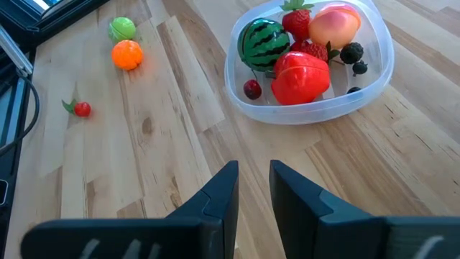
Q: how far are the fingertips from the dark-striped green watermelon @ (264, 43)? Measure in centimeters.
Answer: About 20.8 centimeters.
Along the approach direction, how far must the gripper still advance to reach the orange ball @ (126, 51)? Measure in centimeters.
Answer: Estimated 34.1 centimeters.
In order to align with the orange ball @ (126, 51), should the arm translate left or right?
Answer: Left, judging by the image.
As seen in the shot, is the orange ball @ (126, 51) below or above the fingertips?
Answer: The orange ball @ (126, 51) appears above the fingertips in the shot.
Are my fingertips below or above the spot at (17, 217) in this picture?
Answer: In the picture, the fingertips are above the spot at (17, 217).
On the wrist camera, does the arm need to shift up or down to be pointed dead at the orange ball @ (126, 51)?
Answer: Up, in the image.
